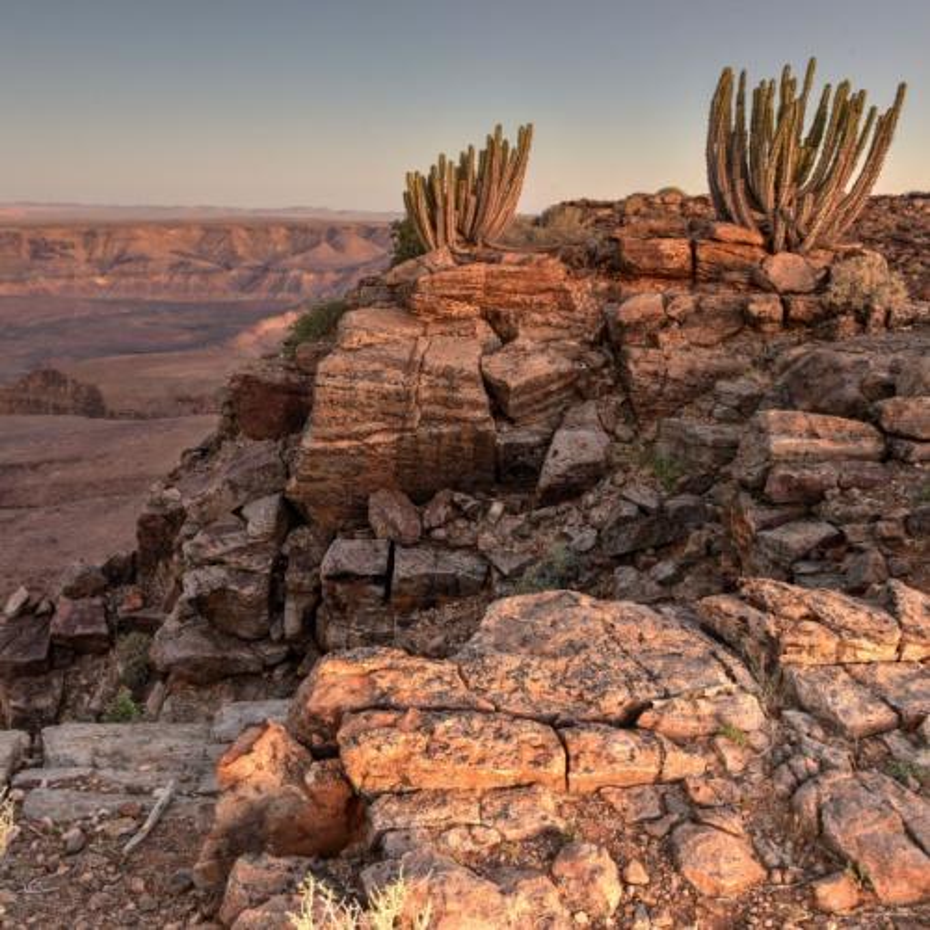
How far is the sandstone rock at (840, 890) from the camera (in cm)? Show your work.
Endpoints: (812, 893), (862, 893)
Real span ~ 20.3 cm
Apparent span = 862 - 812 = 50 px
Focal length ~ 770 px
Depth = focal length * real span / apparent span = 770 * 20.3 / 50 = 312.6 cm
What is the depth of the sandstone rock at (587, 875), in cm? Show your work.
Endpoints: (591, 842), (592, 918)
Real span ~ 31.2 cm
Apparent span = sqrt((592 - 591)**2 + (918 - 842)**2) = 76 px
Depth = focal length * real span / apparent span = 770 * 31.2 / 76 = 316.1 cm
